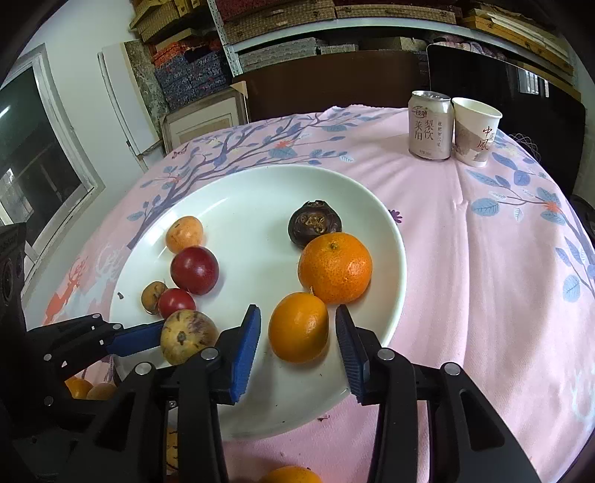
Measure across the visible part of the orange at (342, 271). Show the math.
Actual size ≈ 4.6 cm
Endpoints: (307, 244), (365, 289)
Size in the image = √((365 - 307)² + (289 - 244)²) = 73 px
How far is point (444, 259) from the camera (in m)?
0.160
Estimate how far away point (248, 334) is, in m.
0.095
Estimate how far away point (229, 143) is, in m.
0.446
